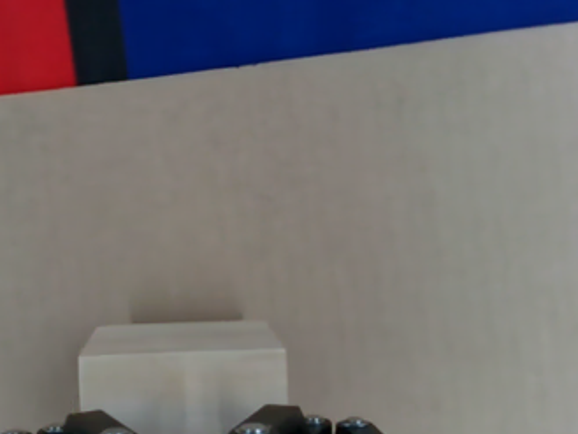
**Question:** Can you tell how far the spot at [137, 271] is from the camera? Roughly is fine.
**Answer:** 29 centimetres

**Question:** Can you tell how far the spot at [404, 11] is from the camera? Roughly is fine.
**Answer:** 30 centimetres

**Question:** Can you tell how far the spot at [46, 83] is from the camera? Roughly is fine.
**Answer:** 29 centimetres

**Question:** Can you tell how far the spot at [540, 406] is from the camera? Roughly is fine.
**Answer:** 31 centimetres

